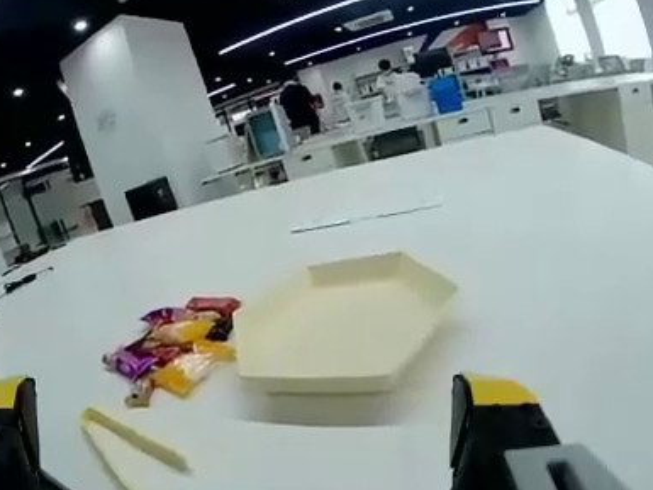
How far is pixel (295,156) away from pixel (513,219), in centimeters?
Approx. 222.1 centimeters
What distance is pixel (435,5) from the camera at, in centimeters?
Approx. 500.1 centimeters
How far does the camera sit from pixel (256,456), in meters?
Approx. 0.211 meters
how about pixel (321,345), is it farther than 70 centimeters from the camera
No
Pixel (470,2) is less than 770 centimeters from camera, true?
Yes
